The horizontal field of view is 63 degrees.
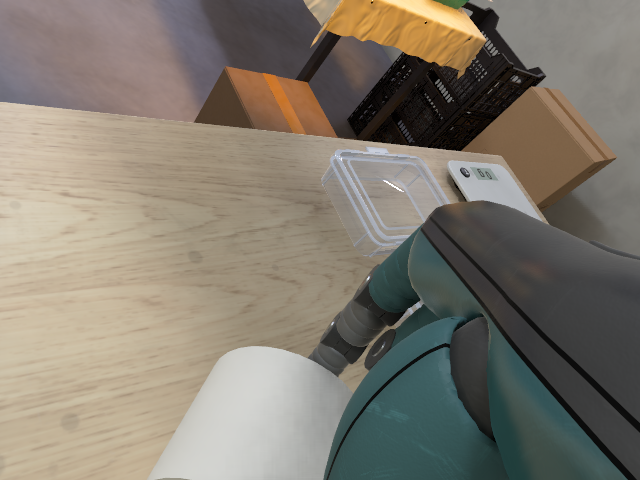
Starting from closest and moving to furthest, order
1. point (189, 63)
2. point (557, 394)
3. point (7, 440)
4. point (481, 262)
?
point (557, 394) < point (481, 262) < point (7, 440) < point (189, 63)

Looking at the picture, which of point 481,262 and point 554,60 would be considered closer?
point 481,262

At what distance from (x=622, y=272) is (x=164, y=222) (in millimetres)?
394

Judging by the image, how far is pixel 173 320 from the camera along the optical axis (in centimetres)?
38.1

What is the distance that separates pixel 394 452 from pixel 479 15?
2416 mm

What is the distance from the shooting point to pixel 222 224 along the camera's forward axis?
46.2 cm

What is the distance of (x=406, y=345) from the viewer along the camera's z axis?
0.310 ft

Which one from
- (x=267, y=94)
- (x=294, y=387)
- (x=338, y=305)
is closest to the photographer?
(x=294, y=387)

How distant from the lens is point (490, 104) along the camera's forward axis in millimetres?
2075

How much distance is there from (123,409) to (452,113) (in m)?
1.935

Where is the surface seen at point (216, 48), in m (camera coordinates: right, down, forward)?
(-0.434, -0.803, 2.190)

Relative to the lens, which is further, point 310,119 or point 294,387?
point 310,119

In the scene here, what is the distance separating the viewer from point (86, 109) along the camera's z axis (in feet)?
5.248

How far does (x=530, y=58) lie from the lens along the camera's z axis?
2.551 m

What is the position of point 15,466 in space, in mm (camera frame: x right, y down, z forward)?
(-163, 121, 279)

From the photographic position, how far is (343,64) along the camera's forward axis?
9.128 feet

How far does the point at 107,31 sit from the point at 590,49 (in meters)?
2.036

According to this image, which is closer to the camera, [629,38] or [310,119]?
[310,119]

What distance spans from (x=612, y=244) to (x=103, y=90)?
216.1 centimetres

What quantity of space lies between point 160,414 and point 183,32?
2074mm

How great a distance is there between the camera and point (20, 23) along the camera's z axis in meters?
1.650

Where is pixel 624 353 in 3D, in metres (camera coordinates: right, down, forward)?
(0.036, 0.013, 0.061)

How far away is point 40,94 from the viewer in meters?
1.534
